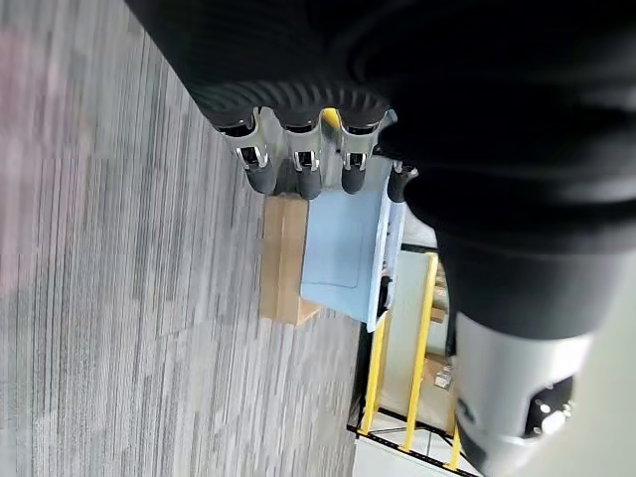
**Question:** Checking: how far is pixel 160,136 from my camera right now? Answer in a sentence.
**Answer:** The photo places pixel 160,136 at a depth of 0.550 m.

**Question:** What distance is pixel 92,430 from the camera at? Answer in a sentence.
**Answer:** Relative to the camera, pixel 92,430 sits at a depth of 0.555 m.

**Question:** Find the distance between pixel 189,344 and pixel 160,136. Answer in a sentence.
**Answer:** Pixel 160,136 lies at a distance from pixel 189,344 of about 0.465 m.

